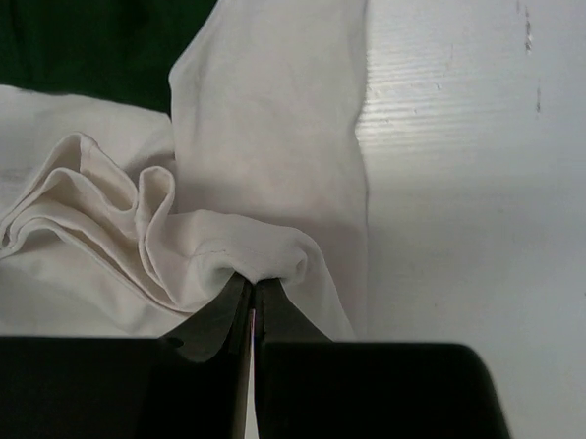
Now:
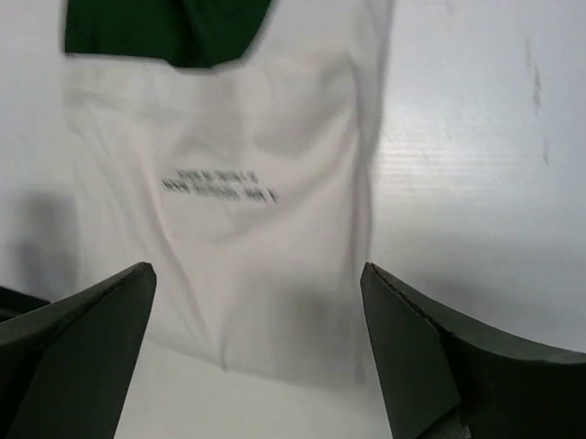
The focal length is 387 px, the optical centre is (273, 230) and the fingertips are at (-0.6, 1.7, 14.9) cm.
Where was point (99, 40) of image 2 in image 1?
[19, 6]
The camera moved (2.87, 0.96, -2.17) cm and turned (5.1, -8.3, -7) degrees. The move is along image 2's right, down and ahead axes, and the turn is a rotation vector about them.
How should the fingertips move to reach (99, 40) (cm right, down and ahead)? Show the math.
Match in image 1: (19, 6)
Lens distortion: small
With the camera's turn undone = (19, 6) rotated by (-5.1, 8.3, 7) degrees = (125, 41)
Disparity in x = 125 − 99 = 26 px
Pixels from centre = 125 − 273 = -148 px
Depth = (focal length × move right − pixels from centre × move ahead) ÷ disparity = (387 × 2.87 − (-148) × (-2.17)) ÷ 26 = (1110.69 − 321.16) ÷ 26 = 789.53 ÷ 26 = 30.4 cm
Right of the camera ≈ -13.8 cm
Down from the camera ≈ -15.1 cm
Offset = (right, down, depth) − fingertips = (-13.8, -15.1, 30.4) − (-0.6, 1.7, 14.9) = (-13.2, -16.8, 15.5) cm
Between the fingers? no
